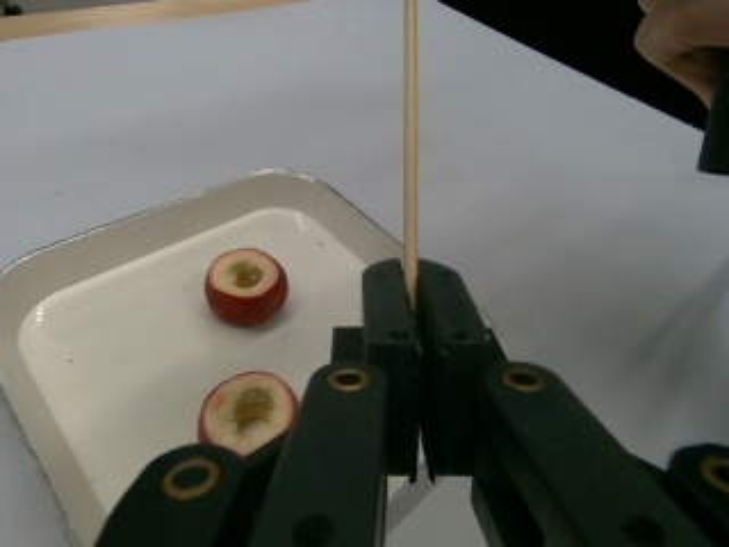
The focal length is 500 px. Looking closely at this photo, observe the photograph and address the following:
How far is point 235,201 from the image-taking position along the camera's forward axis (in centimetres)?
23.2

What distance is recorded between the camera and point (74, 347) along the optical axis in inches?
6.93

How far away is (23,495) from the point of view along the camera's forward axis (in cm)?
14.3

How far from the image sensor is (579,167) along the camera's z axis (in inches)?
12.83

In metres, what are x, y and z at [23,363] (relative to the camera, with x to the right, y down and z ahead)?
(-0.117, 0.031, 0.167)

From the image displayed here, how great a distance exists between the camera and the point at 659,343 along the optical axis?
0.23 meters

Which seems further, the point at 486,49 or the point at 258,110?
the point at 486,49

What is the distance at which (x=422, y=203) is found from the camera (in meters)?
0.27

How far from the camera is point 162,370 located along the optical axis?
17.5 centimetres

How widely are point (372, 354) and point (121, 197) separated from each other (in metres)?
0.21

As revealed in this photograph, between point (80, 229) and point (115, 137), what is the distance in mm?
75

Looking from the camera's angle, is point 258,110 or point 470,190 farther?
point 258,110

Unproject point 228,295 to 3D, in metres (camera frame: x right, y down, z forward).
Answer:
(-0.049, 0.008, 0.179)

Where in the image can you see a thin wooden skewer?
(411, 137)

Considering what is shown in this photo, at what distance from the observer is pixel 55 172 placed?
0.798 feet

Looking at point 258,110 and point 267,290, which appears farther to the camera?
point 258,110

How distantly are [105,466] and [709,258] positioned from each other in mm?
307

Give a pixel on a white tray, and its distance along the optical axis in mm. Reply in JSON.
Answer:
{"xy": [101, 245], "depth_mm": 197}

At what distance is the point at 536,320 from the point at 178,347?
0.502ft
